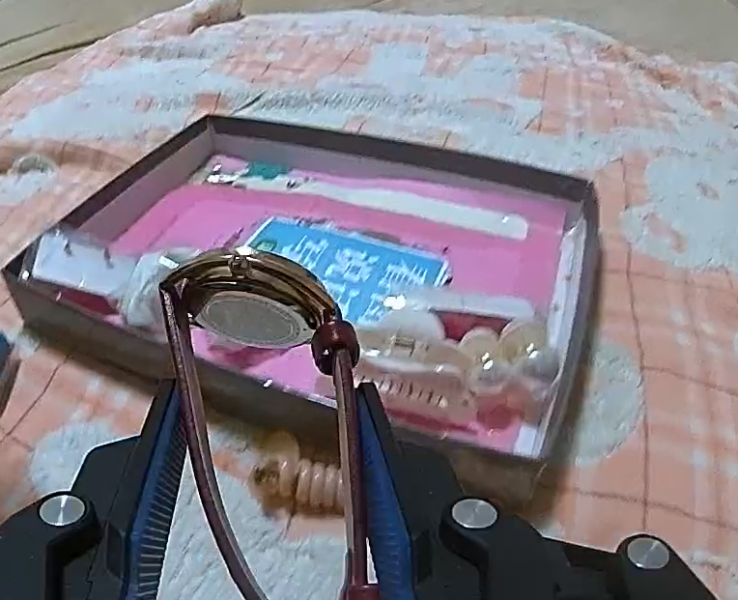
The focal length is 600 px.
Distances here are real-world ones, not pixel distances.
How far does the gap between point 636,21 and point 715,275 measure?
67.0cm

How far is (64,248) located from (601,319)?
318 mm

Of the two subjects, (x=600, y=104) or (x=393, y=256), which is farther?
(x=600, y=104)

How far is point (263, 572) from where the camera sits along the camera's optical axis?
22.4 cm

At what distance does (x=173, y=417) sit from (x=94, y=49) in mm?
790

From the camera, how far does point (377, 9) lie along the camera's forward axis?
2.777 ft

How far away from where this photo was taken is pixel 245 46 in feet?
2.24

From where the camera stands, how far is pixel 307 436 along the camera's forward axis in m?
0.26

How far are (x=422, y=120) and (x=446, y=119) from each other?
2.3cm

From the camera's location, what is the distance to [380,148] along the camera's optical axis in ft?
1.37

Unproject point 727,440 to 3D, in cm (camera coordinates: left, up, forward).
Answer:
(-18.2, -7.2, 25.2)

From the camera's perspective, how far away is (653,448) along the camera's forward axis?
9.93 inches

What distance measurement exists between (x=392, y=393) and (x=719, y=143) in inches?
17.86

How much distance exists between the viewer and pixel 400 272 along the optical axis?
35.1 cm

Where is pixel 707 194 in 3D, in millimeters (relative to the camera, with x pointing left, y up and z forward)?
(-283, 78, 426)

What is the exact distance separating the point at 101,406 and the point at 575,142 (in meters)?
0.43

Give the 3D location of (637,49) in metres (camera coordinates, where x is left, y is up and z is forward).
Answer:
(-0.352, 0.302, 0.649)

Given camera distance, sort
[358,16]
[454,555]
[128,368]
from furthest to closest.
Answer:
[358,16]
[128,368]
[454,555]

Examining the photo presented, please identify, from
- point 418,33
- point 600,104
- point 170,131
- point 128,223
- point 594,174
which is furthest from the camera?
point 418,33

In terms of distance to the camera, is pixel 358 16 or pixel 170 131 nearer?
pixel 170 131

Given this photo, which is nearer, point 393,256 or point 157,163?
point 393,256

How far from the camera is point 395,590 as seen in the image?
7.4 centimetres

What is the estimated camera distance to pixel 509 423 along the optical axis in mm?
272
